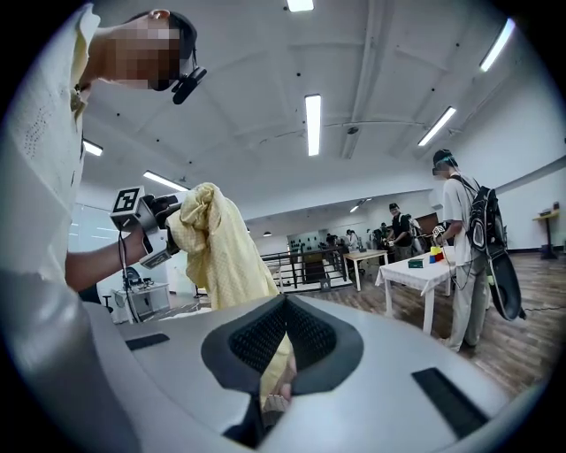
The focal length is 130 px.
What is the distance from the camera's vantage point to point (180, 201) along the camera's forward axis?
216mm

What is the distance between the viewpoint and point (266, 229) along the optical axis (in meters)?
6.406

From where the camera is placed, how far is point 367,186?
12.323 feet

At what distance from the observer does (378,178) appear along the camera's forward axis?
3.693 meters

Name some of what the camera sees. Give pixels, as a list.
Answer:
- held cloth [217,249]
- backpack [483,218]

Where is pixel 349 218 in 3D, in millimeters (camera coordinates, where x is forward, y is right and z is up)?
(6241, 3369, 584)

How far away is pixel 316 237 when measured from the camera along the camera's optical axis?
617.5 centimetres

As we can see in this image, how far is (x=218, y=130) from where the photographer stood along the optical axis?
2.720m

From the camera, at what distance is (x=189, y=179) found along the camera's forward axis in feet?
13.814

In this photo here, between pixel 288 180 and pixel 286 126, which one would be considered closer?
pixel 286 126

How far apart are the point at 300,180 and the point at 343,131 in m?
2.000

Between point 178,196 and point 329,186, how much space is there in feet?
14.432

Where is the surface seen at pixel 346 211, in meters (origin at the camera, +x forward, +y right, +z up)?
(6.323, 3.224, 0.994)

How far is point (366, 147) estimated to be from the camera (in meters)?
3.472

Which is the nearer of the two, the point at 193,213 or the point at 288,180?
the point at 193,213

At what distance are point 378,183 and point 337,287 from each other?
140.72 inches

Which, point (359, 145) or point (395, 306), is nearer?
point (395, 306)

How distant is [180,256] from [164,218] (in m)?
6.027
